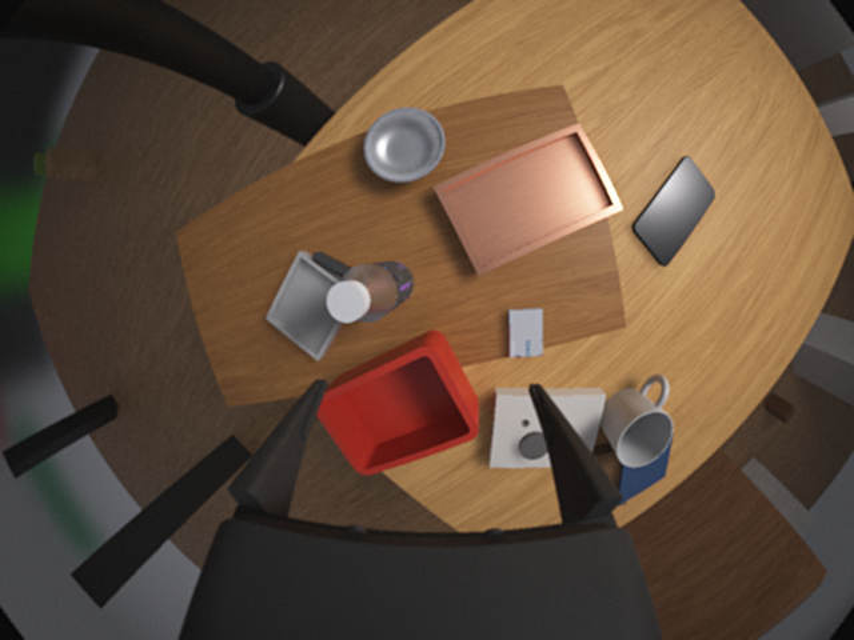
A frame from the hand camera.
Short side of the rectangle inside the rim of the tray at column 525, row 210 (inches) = 3.6
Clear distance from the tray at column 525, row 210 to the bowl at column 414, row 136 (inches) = 0.6
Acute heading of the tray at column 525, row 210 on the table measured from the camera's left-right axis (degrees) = 27
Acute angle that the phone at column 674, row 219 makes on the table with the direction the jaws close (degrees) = 50
